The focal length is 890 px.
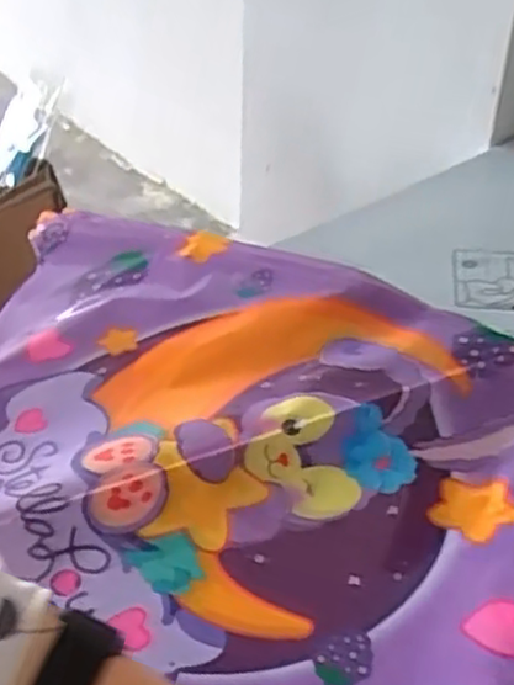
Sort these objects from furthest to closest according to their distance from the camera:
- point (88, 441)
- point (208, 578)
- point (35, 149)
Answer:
point (35, 149), point (88, 441), point (208, 578)

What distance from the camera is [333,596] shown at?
0.59m

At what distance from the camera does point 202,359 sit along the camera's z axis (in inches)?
30.35

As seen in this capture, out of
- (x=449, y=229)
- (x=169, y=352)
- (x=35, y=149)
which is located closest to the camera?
(x=169, y=352)

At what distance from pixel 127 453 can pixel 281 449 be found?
0.12 m

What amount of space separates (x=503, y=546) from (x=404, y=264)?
15.21 inches

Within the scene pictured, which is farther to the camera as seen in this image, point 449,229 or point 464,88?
point 464,88

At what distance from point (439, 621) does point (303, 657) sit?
0.09 metres

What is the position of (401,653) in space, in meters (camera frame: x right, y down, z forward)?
(0.090, 0.195, 0.557)

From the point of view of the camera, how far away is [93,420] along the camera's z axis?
2.378 feet

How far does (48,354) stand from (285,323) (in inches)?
8.39

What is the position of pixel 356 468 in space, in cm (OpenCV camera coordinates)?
(7.4, 9.6, 67.6)

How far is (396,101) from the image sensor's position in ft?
4.71

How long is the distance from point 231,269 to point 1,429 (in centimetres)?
27.9

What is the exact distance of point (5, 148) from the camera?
1.19m

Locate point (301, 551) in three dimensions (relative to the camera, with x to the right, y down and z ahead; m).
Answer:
(0.030, 0.146, 0.618)

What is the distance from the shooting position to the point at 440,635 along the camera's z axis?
563 mm

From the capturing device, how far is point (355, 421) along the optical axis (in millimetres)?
698

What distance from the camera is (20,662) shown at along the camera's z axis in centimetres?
29.3

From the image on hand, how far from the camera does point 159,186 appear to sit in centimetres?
201.0

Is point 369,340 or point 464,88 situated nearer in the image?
point 369,340

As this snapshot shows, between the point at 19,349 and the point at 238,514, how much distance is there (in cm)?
28.2
